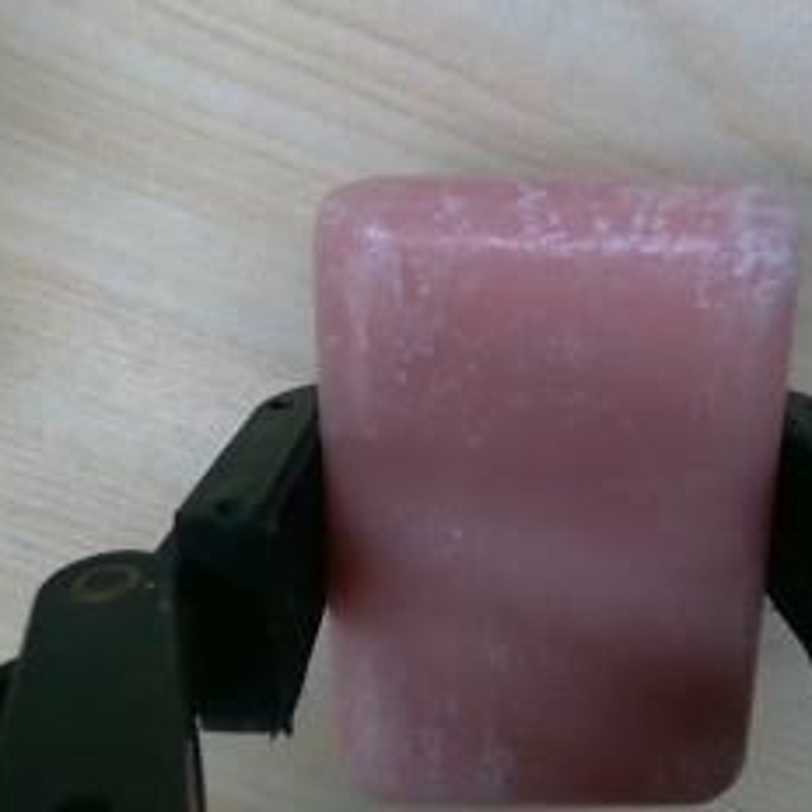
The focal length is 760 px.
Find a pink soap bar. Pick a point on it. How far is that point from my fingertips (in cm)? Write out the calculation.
Where the fingertips would meet: at (534, 435), depth ≈ 11.2 cm
Pink soap bar: at (554, 316), depth ≈ 7.5 cm
Ahead = object depth − fingertip depth = 7.5 − 11.2 = -3.7 cm
Right of the fingertips ≈ -0.1 cm
Down from the fingertips ≈ -1.4 cm
Distance = √(ahead² + right² + down²) = √((-3.7)² + (-0.1)² + (-1.4)²) = 4.0 cm
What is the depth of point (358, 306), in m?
0.076
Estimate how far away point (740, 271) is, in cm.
7.3
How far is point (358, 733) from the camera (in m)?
0.089
